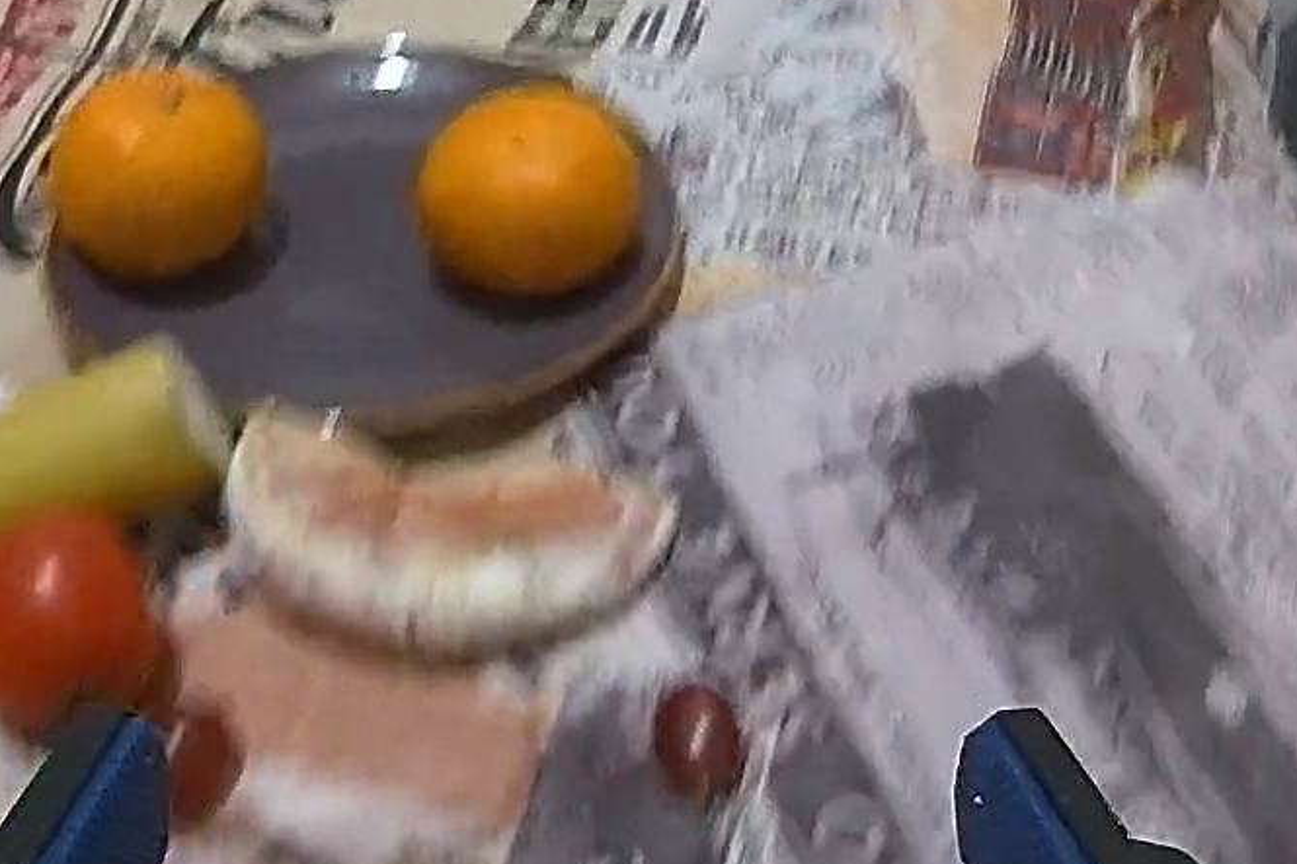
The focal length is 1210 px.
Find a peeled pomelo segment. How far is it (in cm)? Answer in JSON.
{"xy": [488, 550], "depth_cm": 27.0}
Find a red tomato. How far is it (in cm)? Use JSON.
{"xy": [55, 623], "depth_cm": 23.0}
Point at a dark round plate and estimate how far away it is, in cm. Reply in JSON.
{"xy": [324, 314], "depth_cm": 34.8}
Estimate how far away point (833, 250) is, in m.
0.365
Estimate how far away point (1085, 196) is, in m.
0.390
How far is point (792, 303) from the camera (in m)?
0.348
